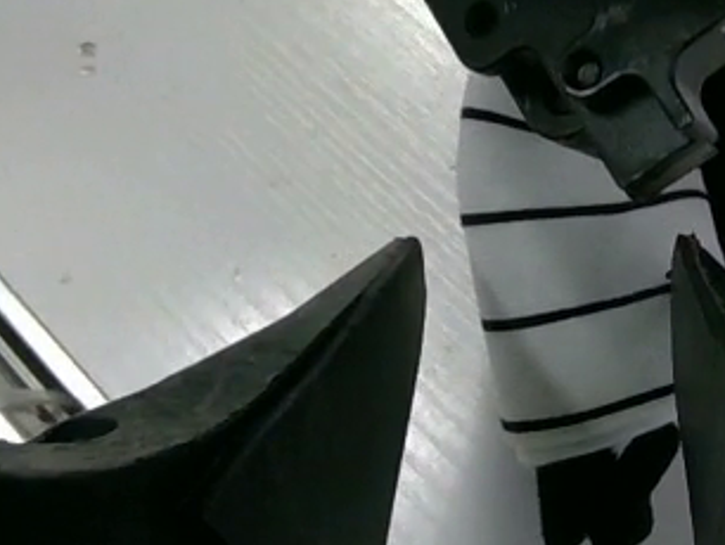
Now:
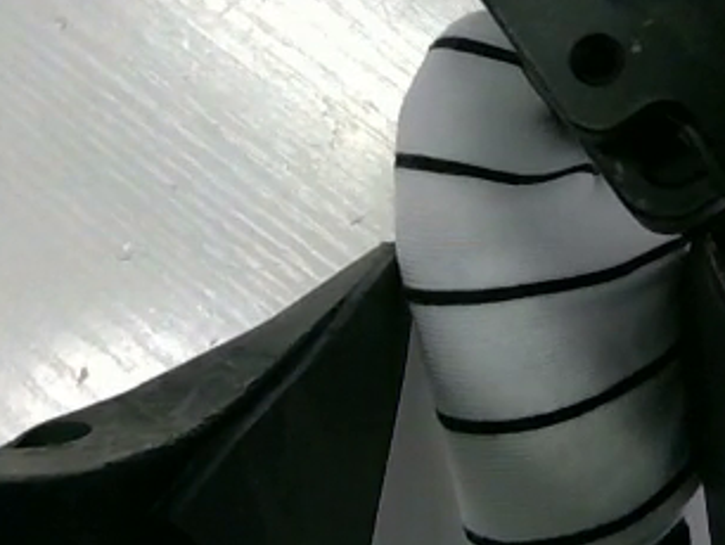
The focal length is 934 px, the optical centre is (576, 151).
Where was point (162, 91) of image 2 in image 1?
[311, 55]
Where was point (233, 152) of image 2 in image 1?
[361, 106]
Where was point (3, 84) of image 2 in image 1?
[194, 44]
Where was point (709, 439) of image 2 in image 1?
on the gripper
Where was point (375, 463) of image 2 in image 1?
on the gripper
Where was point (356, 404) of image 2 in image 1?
on the gripper
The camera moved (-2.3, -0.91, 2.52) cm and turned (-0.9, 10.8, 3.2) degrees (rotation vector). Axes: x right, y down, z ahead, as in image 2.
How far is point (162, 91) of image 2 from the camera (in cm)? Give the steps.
Same point in image 1: (311, 55)
Lens distortion: small
Corrected for the turn = (311, 55) rotated by (0.9, -10.8, -3.2) degrees = (101, 53)
Parallax in x = 101 - 162 = -61 px
Pixels from centre = 101 - 576 = -475 px
Depth = (focal length · move right - pixels from centre · move ahead) / parallax = (934 · (-2.3) - (-475) · 2.52) / (-61) = (-2148.2 - (-1197)) / (-61) = -951.2 / (-61) = 15.6 cm
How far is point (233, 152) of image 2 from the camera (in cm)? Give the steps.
Same point in image 1: (361, 106)
Lens distortion: small
Corrected for the turn = (361, 106) rotated by (0.9, -10.8, -3.2) degrees = (162, 106)
Parallax in x = 162 - 233 = -71 px
Pixels from centre = 162 - 576 = -414 px
Depth = (focal length · move right - pixels from centre · move ahead) / parallax = (934 · (-2.3) - (-414) · 2.52) / (-71) = (-2148.2 - (-1043.28)) / (-71) = -1104.92 / (-71) = 15.6 cm
